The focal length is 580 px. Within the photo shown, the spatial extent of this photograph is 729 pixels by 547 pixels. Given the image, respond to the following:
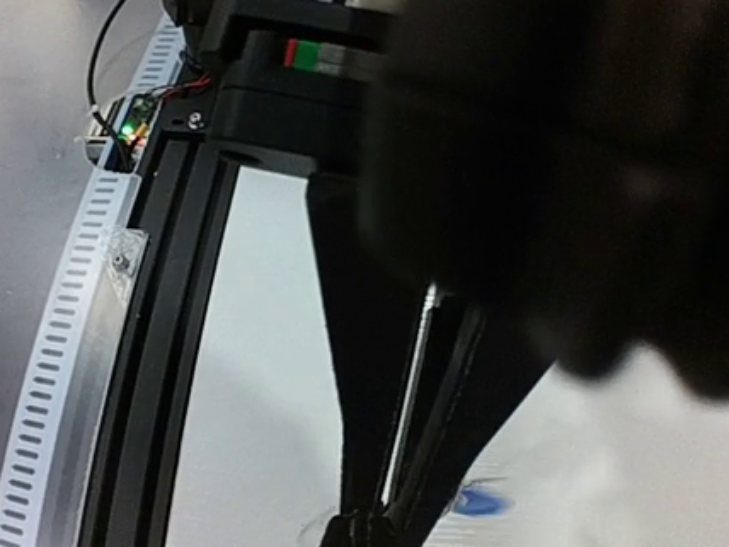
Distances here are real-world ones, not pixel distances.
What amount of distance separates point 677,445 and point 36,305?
1.598 feet

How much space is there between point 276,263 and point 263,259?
1.1 centimetres

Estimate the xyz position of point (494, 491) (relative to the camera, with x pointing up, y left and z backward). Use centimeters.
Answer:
(-14.2, -8.4, -35.4)

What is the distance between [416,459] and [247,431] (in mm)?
291

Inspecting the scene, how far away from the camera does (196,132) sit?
1.567 feet

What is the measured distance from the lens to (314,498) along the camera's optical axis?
352 mm

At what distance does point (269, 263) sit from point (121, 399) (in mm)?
147

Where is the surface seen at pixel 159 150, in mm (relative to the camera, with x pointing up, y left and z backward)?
(104, 177, -472)

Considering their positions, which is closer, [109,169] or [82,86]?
[109,169]

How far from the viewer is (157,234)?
17.07 inches

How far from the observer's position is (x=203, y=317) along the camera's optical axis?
0.41 metres

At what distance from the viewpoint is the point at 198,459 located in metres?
0.36

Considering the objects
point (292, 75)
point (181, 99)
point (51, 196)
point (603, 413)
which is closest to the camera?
point (292, 75)

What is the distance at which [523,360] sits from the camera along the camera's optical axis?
94 mm

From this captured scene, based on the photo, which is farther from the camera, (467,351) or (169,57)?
(169,57)

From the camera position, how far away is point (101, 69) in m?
0.52

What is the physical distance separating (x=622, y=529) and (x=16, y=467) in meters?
0.41

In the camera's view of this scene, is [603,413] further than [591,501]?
Yes

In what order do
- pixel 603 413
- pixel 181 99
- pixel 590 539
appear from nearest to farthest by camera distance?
1. pixel 590 539
2. pixel 603 413
3. pixel 181 99

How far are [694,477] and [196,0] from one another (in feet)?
1.68

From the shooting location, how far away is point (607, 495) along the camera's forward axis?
353 mm

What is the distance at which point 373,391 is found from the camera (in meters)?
0.10

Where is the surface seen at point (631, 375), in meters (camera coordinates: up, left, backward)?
(-0.077, -0.195, -0.394)
